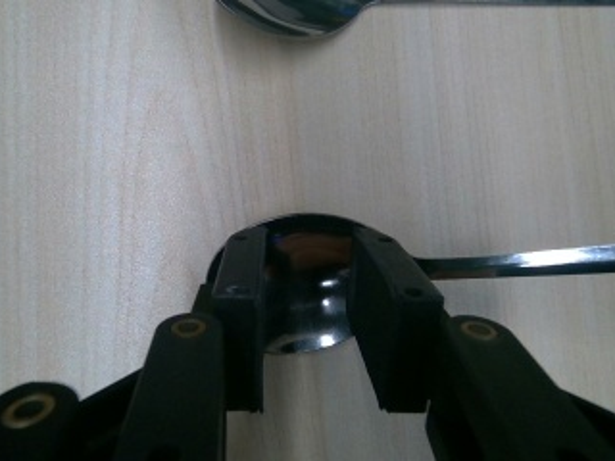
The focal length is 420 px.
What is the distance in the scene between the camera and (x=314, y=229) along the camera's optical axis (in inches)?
3.84

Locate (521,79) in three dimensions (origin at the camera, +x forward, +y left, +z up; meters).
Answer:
(0.130, -0.063, 0.045)

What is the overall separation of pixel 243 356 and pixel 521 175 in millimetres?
101

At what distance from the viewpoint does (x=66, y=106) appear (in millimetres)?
107

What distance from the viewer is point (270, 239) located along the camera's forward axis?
0.312 ft

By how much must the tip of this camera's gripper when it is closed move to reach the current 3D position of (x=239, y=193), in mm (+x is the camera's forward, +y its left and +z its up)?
(1, 17, 17)

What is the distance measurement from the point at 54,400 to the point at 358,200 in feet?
0.290

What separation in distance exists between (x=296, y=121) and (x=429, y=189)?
4.3 centimetres

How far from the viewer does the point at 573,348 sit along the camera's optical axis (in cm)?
12.9

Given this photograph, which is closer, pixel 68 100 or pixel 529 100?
pixel 68 100

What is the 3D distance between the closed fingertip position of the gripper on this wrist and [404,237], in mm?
31

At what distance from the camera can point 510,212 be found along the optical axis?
0.128m

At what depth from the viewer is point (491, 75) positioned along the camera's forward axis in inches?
5.07

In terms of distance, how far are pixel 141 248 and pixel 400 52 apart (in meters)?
0.093

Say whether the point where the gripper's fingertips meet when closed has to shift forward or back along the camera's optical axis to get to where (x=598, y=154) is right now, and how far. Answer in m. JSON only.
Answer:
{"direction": "forward", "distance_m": 0.021}

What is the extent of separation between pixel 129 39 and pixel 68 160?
38 millimetres

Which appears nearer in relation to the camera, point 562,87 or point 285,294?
point 285,294

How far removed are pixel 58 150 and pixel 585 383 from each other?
0.163m

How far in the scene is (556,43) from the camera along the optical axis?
0.133 meters

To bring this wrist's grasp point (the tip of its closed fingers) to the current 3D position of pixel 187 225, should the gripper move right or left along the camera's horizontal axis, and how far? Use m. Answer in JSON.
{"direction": "left", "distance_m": 0.030}

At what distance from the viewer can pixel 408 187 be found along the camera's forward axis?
12.3cm

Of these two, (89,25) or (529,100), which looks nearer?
(89,25)

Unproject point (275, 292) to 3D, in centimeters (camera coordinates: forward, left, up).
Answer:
(9.3, 0.7, -1.4)

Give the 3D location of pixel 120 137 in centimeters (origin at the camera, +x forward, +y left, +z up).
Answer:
(10.9, 5.1, 2.5)

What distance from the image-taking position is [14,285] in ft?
0.336
